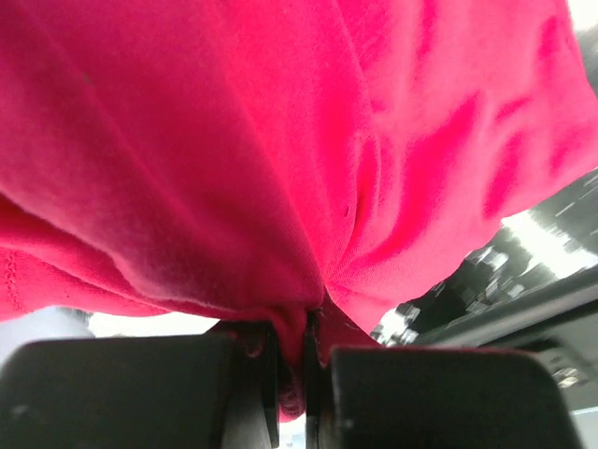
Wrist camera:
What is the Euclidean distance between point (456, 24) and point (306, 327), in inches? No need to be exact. About 5 in
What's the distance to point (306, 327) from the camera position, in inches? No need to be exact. About 3 in
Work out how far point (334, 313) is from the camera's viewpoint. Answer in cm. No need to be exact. About 9 cm
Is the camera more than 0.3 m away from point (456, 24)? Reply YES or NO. NO
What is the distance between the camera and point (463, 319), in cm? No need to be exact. About 28 cm
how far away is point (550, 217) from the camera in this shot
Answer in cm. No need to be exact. About 21 cm
